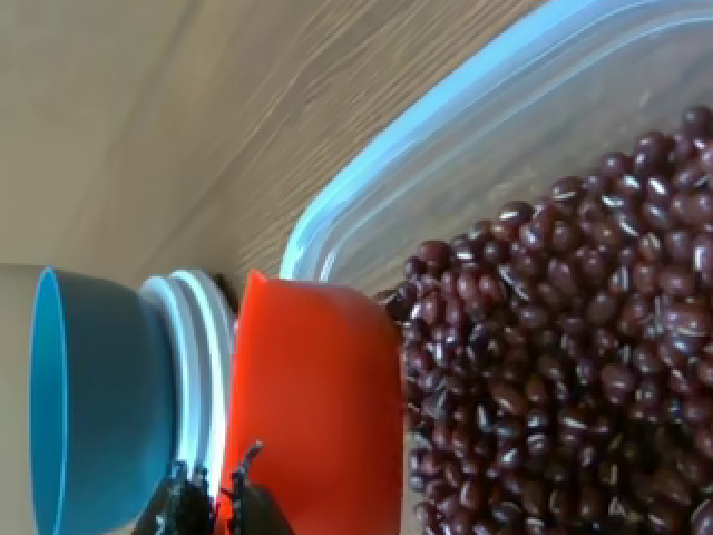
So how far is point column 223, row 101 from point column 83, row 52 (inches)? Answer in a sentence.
The estimated distance from point column 83, row 52 to point column 223, row 101 is 7.8 inches.
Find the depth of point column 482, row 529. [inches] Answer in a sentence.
Relative to the camera, point column 482, row 529 sits at a depth of 7.2 inches.
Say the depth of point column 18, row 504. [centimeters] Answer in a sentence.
The distance between the lens and point column 18, row 504 is 108.8 centimeters.
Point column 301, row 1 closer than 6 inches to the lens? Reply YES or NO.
NO
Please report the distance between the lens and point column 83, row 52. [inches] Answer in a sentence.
The distance between the lens and point column 83, row 52 is 22.8 inches.
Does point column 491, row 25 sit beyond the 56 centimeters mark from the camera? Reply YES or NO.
NO
